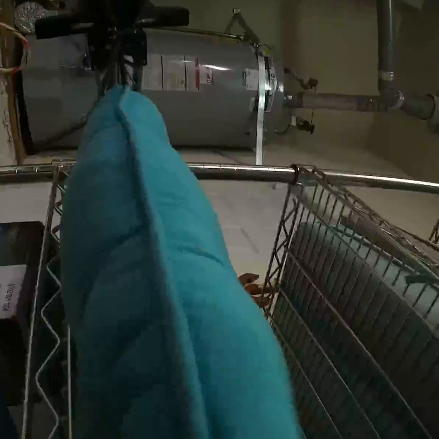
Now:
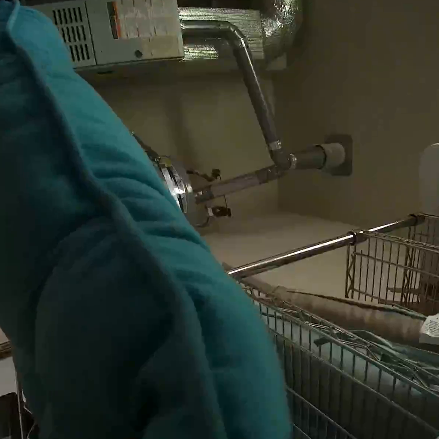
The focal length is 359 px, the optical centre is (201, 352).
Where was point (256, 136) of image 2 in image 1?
[370, 60]
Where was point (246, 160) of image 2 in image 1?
[349, 82]
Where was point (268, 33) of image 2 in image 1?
out of view
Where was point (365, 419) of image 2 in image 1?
[427, 382]
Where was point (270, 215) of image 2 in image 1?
[352, 149]
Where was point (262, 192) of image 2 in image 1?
[354, 121]
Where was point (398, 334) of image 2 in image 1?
out of view
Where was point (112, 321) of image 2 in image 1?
moved
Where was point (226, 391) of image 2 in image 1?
moved
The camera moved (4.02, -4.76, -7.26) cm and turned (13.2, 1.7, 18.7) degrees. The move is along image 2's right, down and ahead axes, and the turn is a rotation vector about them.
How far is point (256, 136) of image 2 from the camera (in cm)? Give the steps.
Match in image 1: (370, 60)
Lens distortion: too large to triangulate
Depth by eye ≈ 282.2 cm
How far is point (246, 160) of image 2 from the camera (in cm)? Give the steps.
Match in image 1: (349, 82)
Lens distortion: too large to triangulate
Depth by eye ≈ 287.9 cm
